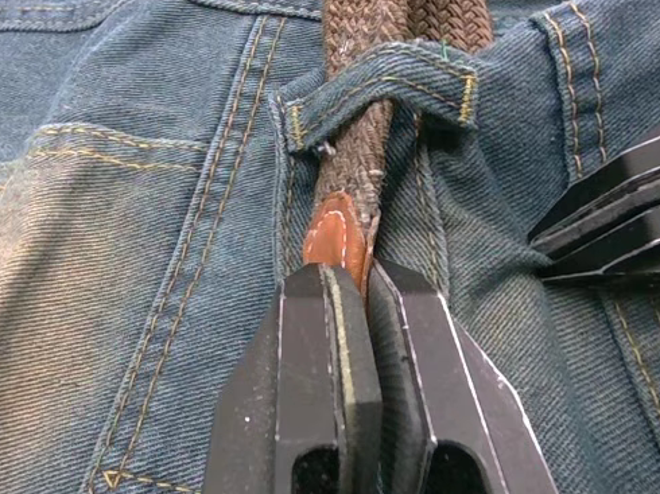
<question>Estimate the distance from the camera to the point at (19, 290).</question>
<answer>124 mm</answer>
<question>Would you say the point at (311, 298) lies more than 120 mm from where the camera is? True or false?</question>
<answer>False</answer>
<question>How far off is the point at (393, 121) from whoever took this picture?</question>
<answer>112 mm</answer>
<question>Give me the depth of the braided belt located at (364, 148).</question>
<answer>104 mm</answer>
<question>Checking: how far is the point at (395, 267) from my camera right now?</question>
<answer>90 mm</answer>
